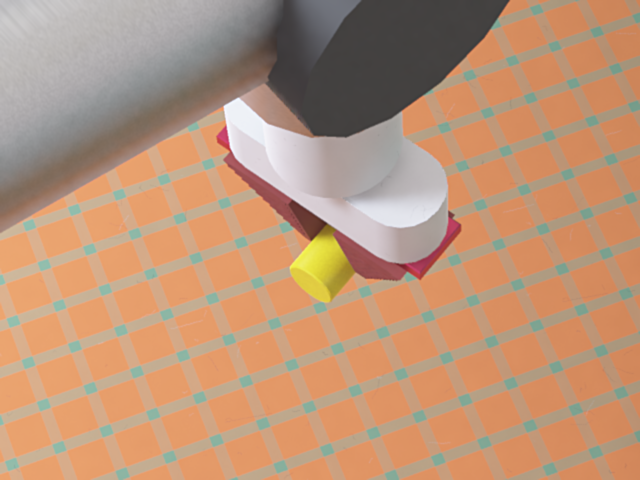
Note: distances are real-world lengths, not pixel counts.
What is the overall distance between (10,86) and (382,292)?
1.565 ft

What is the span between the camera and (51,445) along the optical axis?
1089mm

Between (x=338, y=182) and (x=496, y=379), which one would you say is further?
(x=496, y=379)

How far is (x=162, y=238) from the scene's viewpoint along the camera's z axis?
3.718 feet

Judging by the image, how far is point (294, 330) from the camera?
3.650 feet

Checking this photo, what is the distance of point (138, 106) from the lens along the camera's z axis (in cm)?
68.3

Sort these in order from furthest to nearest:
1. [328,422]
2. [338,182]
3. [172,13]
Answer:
[328,422] → [338,182] → [172,13]

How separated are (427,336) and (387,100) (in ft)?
1.211

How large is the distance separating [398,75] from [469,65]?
1.416 ft

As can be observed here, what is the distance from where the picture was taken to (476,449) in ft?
3.565

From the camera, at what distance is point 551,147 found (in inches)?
45.35

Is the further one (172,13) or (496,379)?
(496,379)

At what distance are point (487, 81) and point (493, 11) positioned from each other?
0.413 meters

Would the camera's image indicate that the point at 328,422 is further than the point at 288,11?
Yes

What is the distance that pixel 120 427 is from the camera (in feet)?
3.585

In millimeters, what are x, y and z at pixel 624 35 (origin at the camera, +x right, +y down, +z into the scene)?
(140, -94, 1178)

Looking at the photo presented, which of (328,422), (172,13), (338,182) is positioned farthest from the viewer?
(328,422)

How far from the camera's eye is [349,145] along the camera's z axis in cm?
81.9

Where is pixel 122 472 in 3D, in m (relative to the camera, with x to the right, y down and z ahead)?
(-0.084, 0.098, 1.083)

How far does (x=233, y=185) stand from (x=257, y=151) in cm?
27.3

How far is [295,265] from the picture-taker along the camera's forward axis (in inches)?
36.39

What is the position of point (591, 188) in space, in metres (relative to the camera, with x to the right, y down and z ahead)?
(0.121, -0.023, 1.142)
